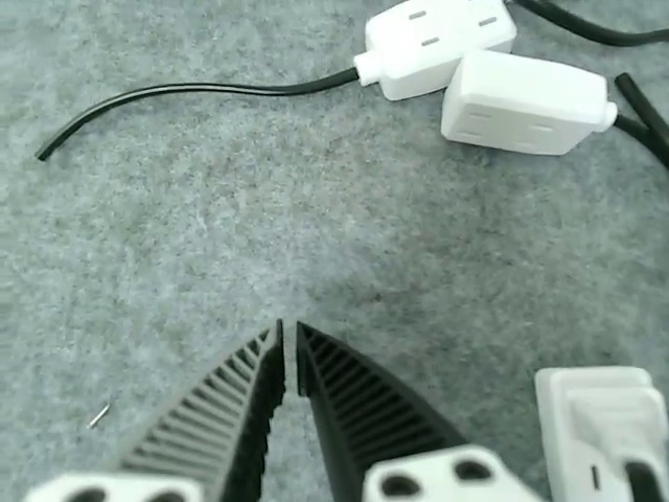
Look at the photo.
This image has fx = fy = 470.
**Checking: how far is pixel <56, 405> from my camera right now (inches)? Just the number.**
6.5

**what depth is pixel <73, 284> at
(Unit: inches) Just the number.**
6.8

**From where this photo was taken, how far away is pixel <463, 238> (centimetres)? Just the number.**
17.5

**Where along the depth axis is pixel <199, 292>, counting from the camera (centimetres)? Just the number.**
17.1

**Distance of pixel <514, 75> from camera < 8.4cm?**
No

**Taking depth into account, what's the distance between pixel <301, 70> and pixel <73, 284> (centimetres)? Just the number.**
11.9

